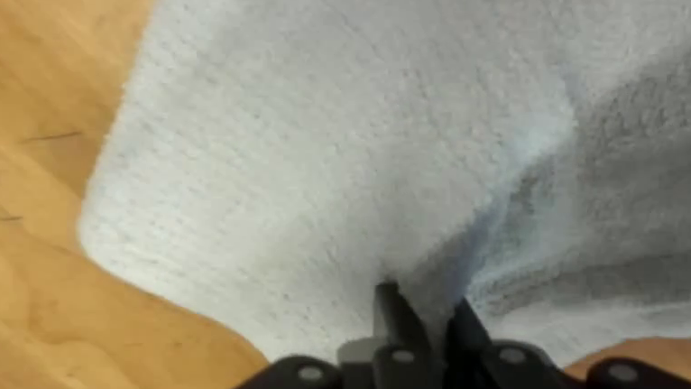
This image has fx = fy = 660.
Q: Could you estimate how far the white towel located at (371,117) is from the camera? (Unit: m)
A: 0.162 m.
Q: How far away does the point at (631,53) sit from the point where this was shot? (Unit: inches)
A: 6.2 in.
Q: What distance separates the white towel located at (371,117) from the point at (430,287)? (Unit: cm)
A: 4.4 cm.
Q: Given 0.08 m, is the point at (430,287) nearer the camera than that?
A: No.
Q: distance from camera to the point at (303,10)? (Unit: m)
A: 0.158 m.
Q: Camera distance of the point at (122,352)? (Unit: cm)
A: 25.8 cm.
